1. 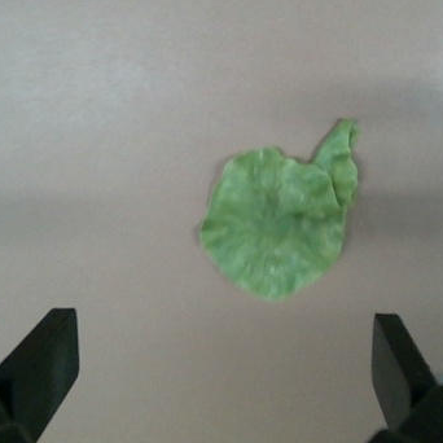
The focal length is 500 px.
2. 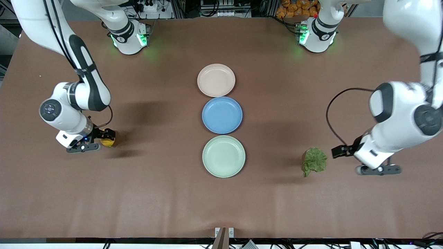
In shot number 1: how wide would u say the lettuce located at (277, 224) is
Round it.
~13 centimetres
